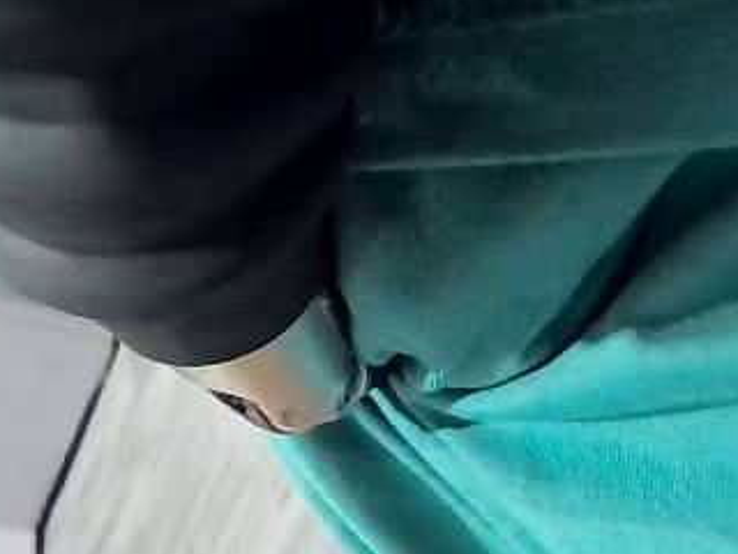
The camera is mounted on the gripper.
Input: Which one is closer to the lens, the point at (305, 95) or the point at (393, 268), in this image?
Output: the point at (305, 95)
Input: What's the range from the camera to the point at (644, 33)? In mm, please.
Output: approx. 80 mm
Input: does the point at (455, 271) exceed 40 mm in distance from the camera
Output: yes
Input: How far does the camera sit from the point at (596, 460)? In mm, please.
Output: approx. 90 mm
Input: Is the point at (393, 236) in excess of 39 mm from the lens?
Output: yes
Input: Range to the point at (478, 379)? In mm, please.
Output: approx. 96 mm
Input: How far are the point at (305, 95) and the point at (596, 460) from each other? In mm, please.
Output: approx. 60 mm
